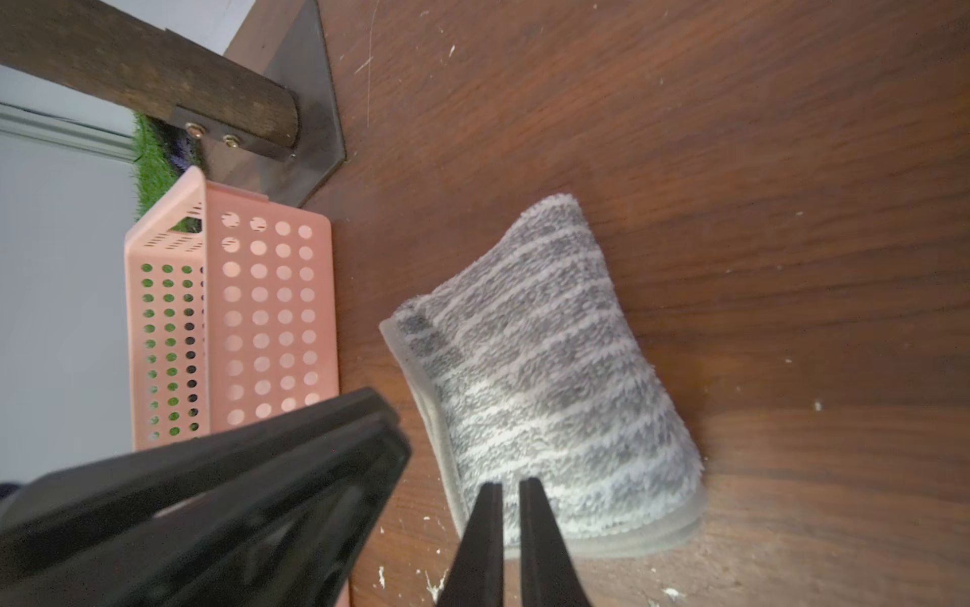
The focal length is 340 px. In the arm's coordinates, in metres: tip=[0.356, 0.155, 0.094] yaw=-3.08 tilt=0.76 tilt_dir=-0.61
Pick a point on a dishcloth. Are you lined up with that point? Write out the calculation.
Dishcloth: pixel (551, 378)
Where the gripper would land, going straight down: (560, 449)
Gap right in the image ≈ -0.005 m
Gap up in the image ≈ 0.024 m
Image right, in the arm's axes = (cos(yaw), sin(yaw)) = (cos(-3.08), sin(-3.08)) = (-0.998, -0.062)
Image up, in the arm's axes = (-sin(yaw), cos(yaw)) = (0.062, -0.998)
Move = gap right × image right + gap up × image up = -0.005 × (-0.998, -0.062) + 0.024 × (0.062, -0.998) = (0.006, -0.024) m
Target = tip + move = (0.356, 0.155) + (0.006, -0.024) = (0.362, 0.131) m
Length of the move = √(0.006² + (-0.024)²) = 0.025 m
Lined up (within 0.02 m)? 0.025 ≥ 0.02, so no
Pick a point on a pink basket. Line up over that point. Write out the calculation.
Pink basket: pixel (263, 315)
Where the gripper would land, going straight down: (560, 449)
Gap right in the image ≈ -0.208 m
Gap up in the image ≈ 0.040 m
Image right, in the arm's axes = (cos(yaw), sin(yaw)) = (cos(-3.08), sin(-3.08)) = (-0.998, -0.062)
Image up, in the arm's axes = (-sin(yaw), cos(yaw)) = (0.062, -0.998)
Move = gap right × image right + gap up × image up = -0.208 × (-0.998, -0.062) + 0.040 × (0.062, -0.998) = (0.210, -0.027) m
Target = tip + move = (0.356, 0.155) + (0.210, -0.027) = (0.566, 0.128) m
Length of the move = √(0.210² + (-0.027)²) = 0.212 m
Lined up before the move (within 0.02 m)? 0.212 ≥ 0.02, so no
